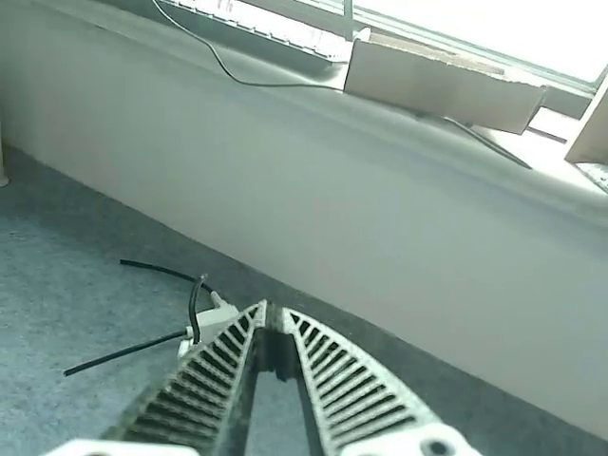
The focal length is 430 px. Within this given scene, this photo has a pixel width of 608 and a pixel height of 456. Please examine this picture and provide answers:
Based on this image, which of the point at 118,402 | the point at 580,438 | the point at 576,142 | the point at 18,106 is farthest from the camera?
the point at 18,106

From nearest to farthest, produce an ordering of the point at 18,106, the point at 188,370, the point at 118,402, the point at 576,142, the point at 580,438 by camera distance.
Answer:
the point at 188,370
the point at 118,402
the point at 576,142
the point at 580,438
the point at 18,106

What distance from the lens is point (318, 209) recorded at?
51.8 cm

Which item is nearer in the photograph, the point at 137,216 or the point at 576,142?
the point at 576,142

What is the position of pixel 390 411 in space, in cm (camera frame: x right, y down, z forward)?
(1.5, 3.6, 8.5)

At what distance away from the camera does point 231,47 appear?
47.4 cm

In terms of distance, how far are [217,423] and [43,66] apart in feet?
2.261

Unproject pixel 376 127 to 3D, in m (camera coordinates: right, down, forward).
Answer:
(0.062, -0.102, 0.436)

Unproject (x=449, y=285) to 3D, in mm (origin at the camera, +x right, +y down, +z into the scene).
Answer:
(156, 66, 498)

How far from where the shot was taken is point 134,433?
0.253 feet

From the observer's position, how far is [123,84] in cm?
55.4

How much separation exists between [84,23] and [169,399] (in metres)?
0.602

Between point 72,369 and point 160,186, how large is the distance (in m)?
0.275

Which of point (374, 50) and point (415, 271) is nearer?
point (374, 50)

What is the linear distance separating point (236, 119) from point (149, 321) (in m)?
0.243

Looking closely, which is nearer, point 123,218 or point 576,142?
point 576,142

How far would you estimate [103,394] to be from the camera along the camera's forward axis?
1.189 feet

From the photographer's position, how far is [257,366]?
11.1 centimetres

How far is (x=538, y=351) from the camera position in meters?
0.490

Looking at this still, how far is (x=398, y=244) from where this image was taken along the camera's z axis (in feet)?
1.645

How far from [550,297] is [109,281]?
477mm

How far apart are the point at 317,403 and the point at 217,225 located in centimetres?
50.7

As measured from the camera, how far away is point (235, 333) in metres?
0.114
